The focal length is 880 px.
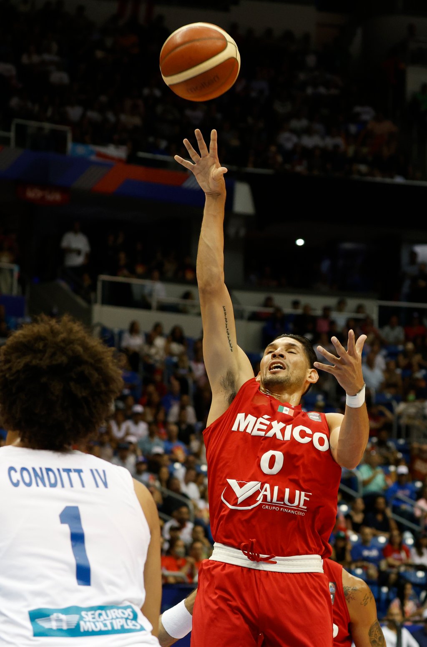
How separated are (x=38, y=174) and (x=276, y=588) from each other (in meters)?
16.0

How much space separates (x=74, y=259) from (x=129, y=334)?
3.48 metres

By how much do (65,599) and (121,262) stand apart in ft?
56.4

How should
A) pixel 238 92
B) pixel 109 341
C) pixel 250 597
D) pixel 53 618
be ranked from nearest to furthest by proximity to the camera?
pixel 53 618
pixel 250 597
pixel 109 341
pixel 238 92

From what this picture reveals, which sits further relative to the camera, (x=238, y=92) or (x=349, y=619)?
(x=238, y=92)

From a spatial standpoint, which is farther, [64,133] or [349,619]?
[64,133]

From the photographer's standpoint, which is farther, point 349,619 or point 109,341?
point 109,341

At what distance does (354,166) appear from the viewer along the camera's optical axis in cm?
2214

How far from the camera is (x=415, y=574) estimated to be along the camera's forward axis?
11.9m

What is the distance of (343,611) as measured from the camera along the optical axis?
495 centimetres

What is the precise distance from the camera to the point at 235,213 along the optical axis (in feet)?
72.1

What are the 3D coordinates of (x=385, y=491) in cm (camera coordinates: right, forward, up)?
(273, 1398, -267)

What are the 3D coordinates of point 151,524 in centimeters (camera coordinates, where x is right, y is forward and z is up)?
(-20, 281, -64)

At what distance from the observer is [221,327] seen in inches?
186

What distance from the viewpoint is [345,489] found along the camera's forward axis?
13695 mm

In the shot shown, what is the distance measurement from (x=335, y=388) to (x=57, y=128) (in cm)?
806

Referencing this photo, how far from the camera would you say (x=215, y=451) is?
4512 mm

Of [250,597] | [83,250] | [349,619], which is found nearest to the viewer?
[250,597]

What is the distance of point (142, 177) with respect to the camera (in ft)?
66.0

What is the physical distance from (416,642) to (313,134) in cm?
1594

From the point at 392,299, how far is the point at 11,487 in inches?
846

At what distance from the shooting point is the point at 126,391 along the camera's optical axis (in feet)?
49.5

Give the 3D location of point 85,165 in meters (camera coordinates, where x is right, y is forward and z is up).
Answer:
(-2.78, 19.16, 3.43)
